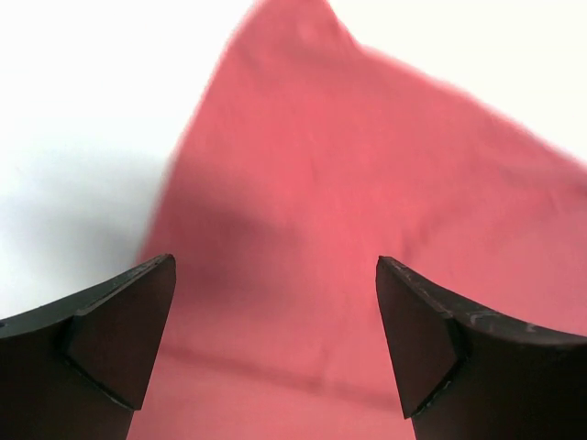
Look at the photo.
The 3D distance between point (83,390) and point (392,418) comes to 318 millimeters.
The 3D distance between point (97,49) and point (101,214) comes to 100 millimeters.
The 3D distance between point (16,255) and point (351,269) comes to 231 millimeters.
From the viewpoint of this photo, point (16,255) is 228 millimeters away.
